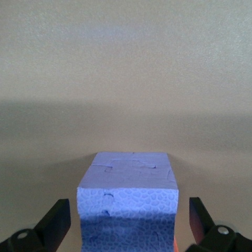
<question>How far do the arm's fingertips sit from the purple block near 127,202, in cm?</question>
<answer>4.4 cm</answer>
